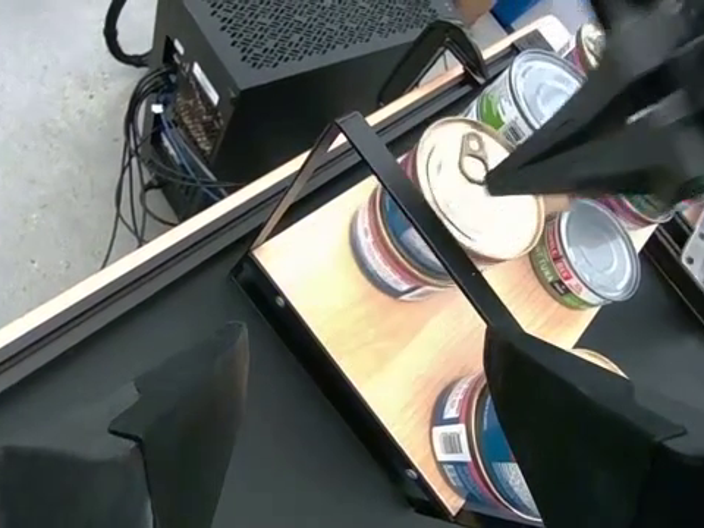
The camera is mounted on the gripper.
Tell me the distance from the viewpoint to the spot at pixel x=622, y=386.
The depth is 3.0 inches.

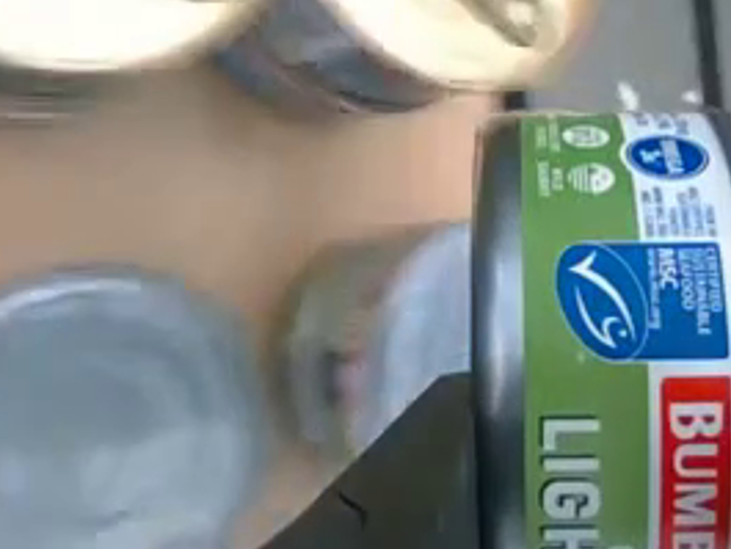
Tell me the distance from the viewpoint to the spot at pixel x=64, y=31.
The depth is 6.9 inches.

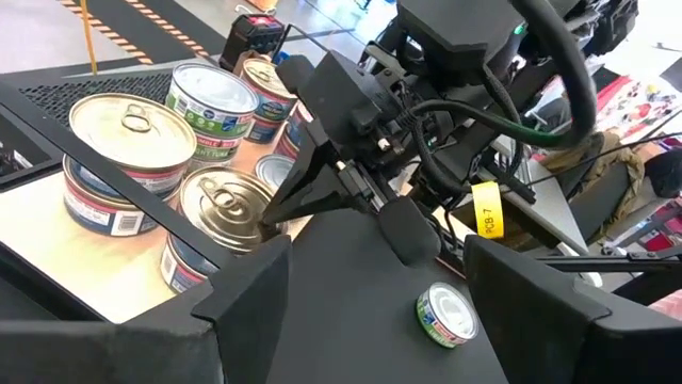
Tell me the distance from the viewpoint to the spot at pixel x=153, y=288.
The depth is 10.7 inches.

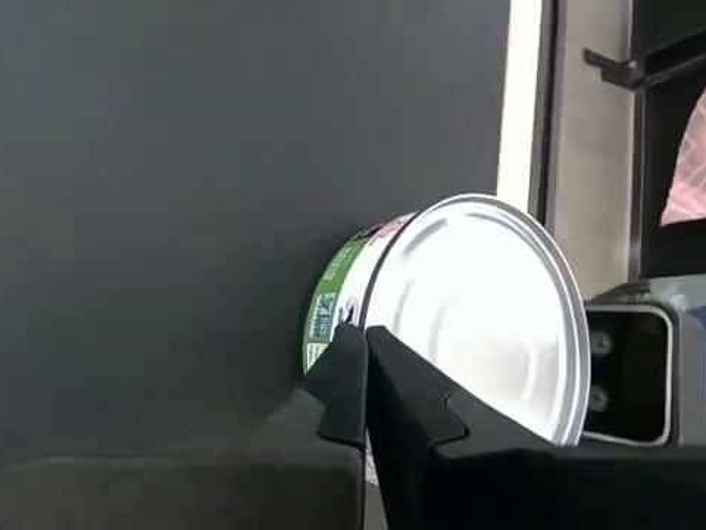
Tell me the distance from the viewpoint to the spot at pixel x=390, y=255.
The depth is 4.6 inches.

